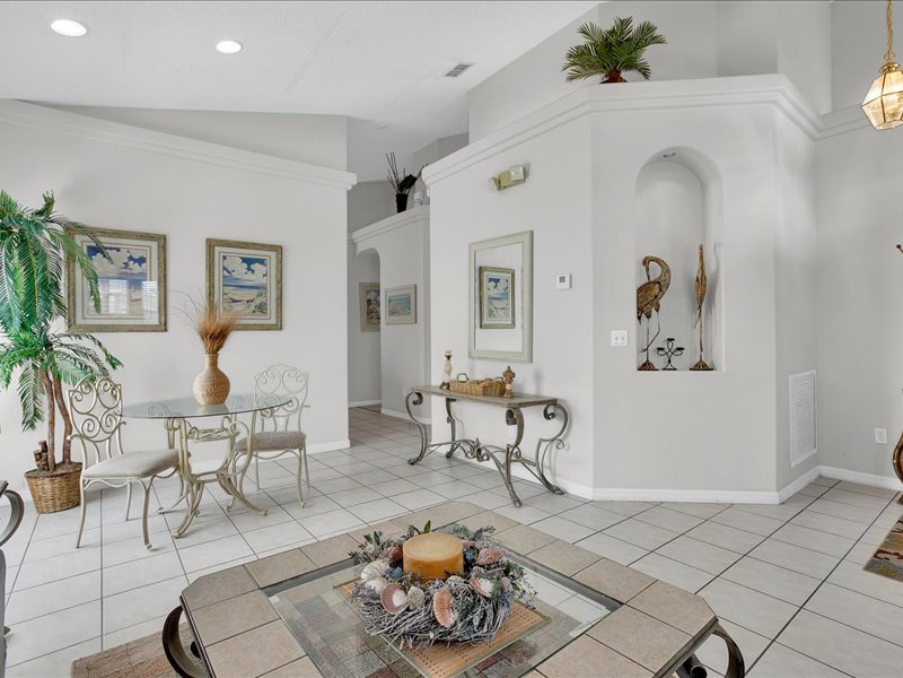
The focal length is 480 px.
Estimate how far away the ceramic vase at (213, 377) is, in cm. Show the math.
Endpoints: (211, 353), (211, 406)
Physical size: about 35.5 cm
Apparent size = 406 - 353 = 53 px
Depth = focal length * physical size / apparent size = 480 * 35.5 / 53 = 321.5 cm
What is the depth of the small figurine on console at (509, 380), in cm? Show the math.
Endpoints: (509, 365), (506, 397)
Physical size: about 26.1 cm
Apparent size = sqrt((509 - 506)^2 + (397 - 365)^2) = 32 px
Depth = focal length * physical size / apparent size = 480 * 26.1 / 32 = 391.5 cm
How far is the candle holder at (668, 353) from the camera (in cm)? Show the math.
Endpoints: (670, 337), (670, 370)
Physical size: about 25.9 cm
Apparent size = 370 - 337 = 33 px
Depth = focal length * physical size / apparent size = 480 * 25.9 / 33 = 376.7 cm
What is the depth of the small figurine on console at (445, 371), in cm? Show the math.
Endpoints: (450, 350), (443, 389)
Physical size: about 37.3 cm
Apparent size = sqrt((450 - 443)^2 + (389 - 350)^2) = 40 px
Depth = focal length * physical size / apparent size = 480 * 37.3 / 40 = 447.6 cm
